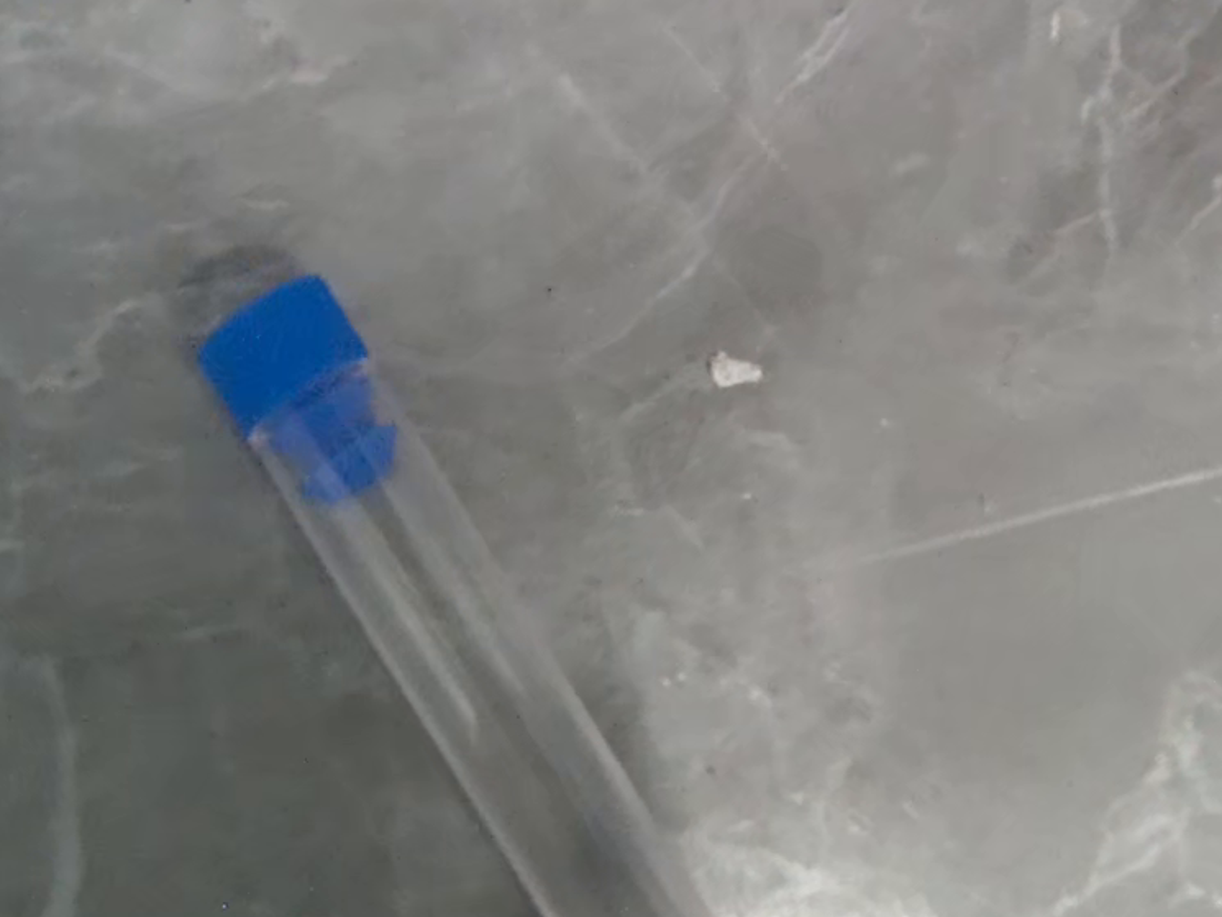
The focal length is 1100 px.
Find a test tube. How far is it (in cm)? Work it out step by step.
Location: (519, 753)
Edge pixels: (502, 852), (626, 775)
Size in pixels = √((626 − 502)² + (852 − 775)²) = 146 px
True size ≈ 1.6 cm
Depth = focal length × true size ÷ size in pixels = 1100 × 1.6 ÷ 146 = 12.1 cm
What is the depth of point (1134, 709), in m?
0.133
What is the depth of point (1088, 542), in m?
0.136
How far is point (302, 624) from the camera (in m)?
0.121
